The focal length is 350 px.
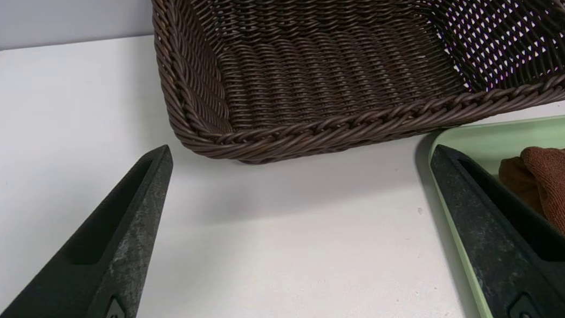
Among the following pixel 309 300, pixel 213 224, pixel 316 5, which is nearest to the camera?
pixel 309 300

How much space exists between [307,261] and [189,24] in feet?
0.712

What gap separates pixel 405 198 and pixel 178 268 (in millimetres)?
197

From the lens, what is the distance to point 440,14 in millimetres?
362

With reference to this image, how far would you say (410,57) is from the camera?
35.3 centimetres

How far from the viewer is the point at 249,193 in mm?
299

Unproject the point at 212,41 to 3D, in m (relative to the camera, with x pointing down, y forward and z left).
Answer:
(-0.114, 0.337, 0.068)

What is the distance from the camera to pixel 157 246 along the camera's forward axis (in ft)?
0.908

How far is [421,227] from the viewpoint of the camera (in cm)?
29.0

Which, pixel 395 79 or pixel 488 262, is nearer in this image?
pixel 488 262

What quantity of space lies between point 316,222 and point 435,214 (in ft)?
0.330

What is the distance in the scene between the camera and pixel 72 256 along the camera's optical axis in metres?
0.072

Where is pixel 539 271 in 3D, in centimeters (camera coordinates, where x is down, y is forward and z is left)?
(2.3, 7.2, -5.3)

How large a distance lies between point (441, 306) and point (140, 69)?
1.141 ft

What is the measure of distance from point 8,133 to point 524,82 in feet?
1.492

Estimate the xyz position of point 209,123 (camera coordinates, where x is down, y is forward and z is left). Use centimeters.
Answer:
(-2.6, 25.2, 5.3)

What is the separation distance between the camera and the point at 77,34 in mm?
364

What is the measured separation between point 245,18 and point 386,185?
8.16 inches

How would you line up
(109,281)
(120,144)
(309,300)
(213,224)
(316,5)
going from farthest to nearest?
1. (316,5)
2. (120,144)
3. (213,224)
4. (309,300)
5. (109,281)

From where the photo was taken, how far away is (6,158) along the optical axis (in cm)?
30.8

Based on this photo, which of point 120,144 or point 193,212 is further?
point 120,144

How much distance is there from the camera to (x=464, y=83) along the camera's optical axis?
0.342 metres

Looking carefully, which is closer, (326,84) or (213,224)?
(213,224)
